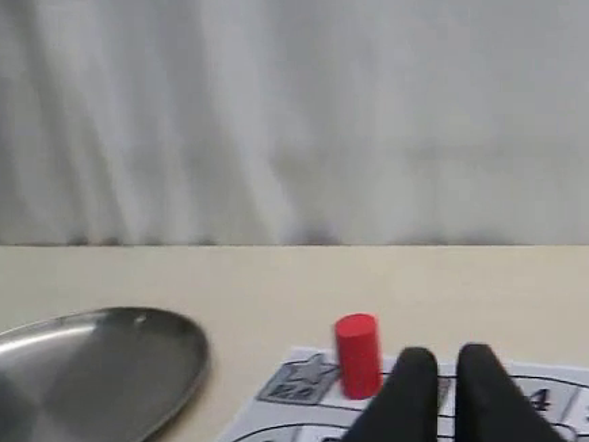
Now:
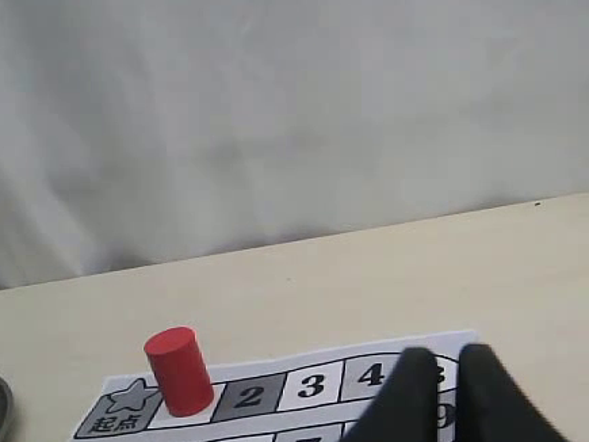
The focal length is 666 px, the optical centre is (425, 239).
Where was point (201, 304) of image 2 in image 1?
[380, 292]
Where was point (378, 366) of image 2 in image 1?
[545, 392]
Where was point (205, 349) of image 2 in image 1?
[379, 338]
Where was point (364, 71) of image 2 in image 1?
[577, 85]
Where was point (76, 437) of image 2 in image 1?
[258, 398]
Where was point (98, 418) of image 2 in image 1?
[278, 384]
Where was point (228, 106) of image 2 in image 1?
[435, 106]
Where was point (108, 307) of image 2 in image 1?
[299, 278]
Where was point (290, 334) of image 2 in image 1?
[460, 340]
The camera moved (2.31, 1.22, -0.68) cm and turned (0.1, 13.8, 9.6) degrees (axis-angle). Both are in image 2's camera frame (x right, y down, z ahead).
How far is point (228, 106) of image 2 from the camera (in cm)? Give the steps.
Same point in image 1: (435, 106)
Lens distortion: small
Without the rotation = (435, 106) rotated by (-0.1, -13.8, -9.6) degrees = (249, 117)
Shift in x = 249 − 228 = 21 px
Pixels from centre = 249 − 425 = -176 px
Depth = (focal length × move right − pixels from centre × move ahead) / shift = (666 × 2.31 − (-176) × (-0.68)) / 21 = (1538.46 − 119.68) / 21 = 1418.78 / 21 = 67.6 cm
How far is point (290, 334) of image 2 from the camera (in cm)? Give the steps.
Same point in image 1: (460, 340)
Lens distortion: small
Without the rotation = (460, 340) rotated by (-0.1, -13.8, -9.6) degrees = (316, 349)
Shift in x = 316 − 290 = 26 px
Pixels from centre = 316 − 425 = -109 px
Depth = (focal length × move right − pixels from centre × move ahead) / shift = (666 × 2.31 − (-109) × (-0.68)) / 26 = (1538.46 − 74.12) / 26 = 1464.34 / 26 = 56.3 cm
